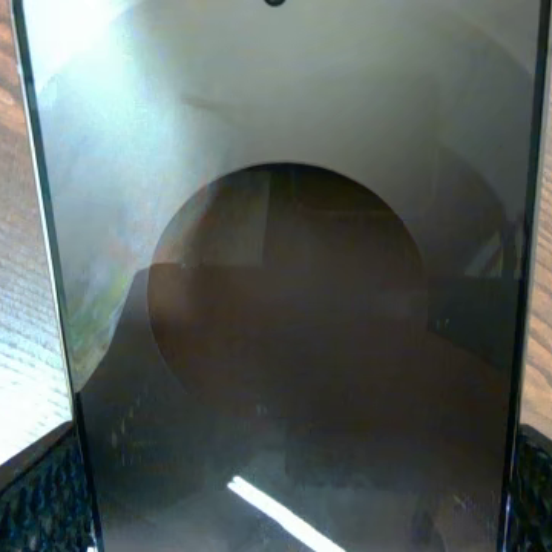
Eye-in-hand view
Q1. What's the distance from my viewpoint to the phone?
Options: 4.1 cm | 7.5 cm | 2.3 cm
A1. 7.5 cm

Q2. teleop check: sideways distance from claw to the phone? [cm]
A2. 0.3 cm left.

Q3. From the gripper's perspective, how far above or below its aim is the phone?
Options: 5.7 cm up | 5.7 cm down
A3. 5.7 cm up

